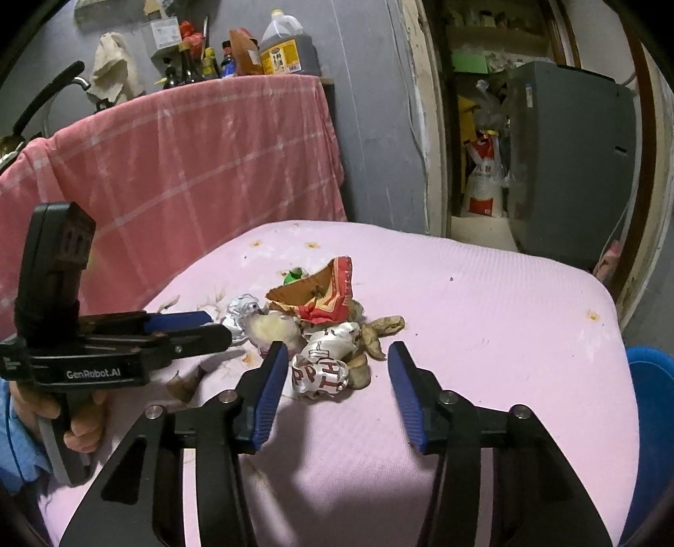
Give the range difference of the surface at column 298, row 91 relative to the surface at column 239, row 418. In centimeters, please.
34.2 centimetres
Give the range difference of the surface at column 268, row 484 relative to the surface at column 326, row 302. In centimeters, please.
-5.8 centimetres
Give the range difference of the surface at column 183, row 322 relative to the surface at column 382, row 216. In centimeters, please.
-52.6 centimetres
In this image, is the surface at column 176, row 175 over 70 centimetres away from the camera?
nope
